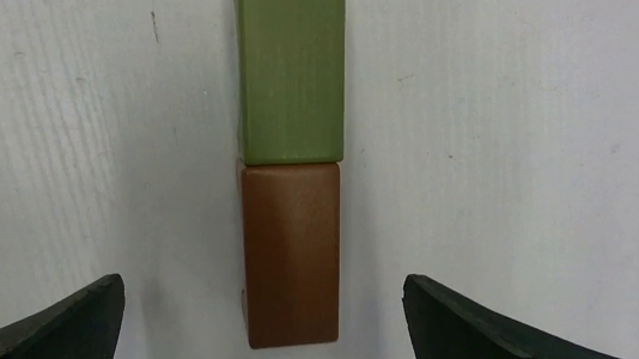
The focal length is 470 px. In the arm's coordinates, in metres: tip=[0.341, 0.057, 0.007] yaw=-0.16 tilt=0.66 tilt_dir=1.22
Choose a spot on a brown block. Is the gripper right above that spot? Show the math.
Brown block: pixel (290, 254)
Where the gripper would land: (267, 269)
Gap right in the picture: about 0.006 m
Gap up in the picture: about 0.007 m
Picture right, in the arm's axes = (cos(yaw), sin(yaw)) = (cos(-0.16), sin(-0.16)) = (0.987, -0.159)
Picture up, in the arm's axes = (-sin(yaw), cos(yaw)) = (0.159, 0.987)
Move = gap right * picture right + gap up * picture up = 0.006 * (0.987, -0.159) + 0.007 * (0.159, 0.987) = (0.007, 0.006) m
New position = tip + move = (0.341, 0.057) + (0.007, 0.006) = (0.348, 0.063) m
Distance to move = sqrt(0.007^2 + 0.006^2) = 0.009 m
Lined up (within 0.02 m)? 0.009 < 0.02, so yes
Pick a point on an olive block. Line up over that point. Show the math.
Olive block: pixel (291, 50)
Where the gripper would land: (267, 269)
Gap right in the picture: about 0.006 m
Gap up in the picture: about 0.065 m
Picture right, in the arm's axes = (cos(yaw), sin(yaw)) = (cos(-0.16), sin(-0.16)) = (0.987, -0.159)
Picture up, in the arm's axes = (-sin(yaw), cos(yaw)) = (0.159, 0.987)
Move = gap right * picture right + gap up * picture up = 0.006 * (0.987, -0.159) + 0.065 * (0.159, 0.987) = (0.016, 0.063) m
New position = tip + move = (0.341, 0.057) + (0.016, 0.063) = (0.357, 0.120) m
Distance to move = sqrt(0.016^2 + 0.063^2) = 0.065 m
Lined up to begin with (within 0.02 m)? 0.065 >= 0.02, so no
